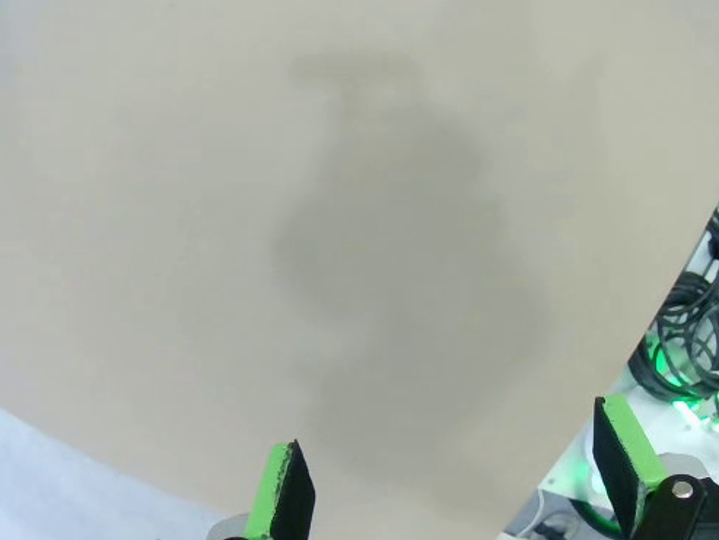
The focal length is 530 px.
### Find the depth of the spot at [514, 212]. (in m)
Estimated at 0.372 m.

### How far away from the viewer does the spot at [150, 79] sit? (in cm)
Around 34.5 cm.

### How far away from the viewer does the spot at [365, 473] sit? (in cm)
Somewhere near 45.0 cm.

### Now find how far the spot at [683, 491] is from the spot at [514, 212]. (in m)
It comes to 0.310 m.

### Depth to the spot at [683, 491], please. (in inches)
Depth: 3.1 in.

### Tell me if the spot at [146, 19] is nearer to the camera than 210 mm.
No

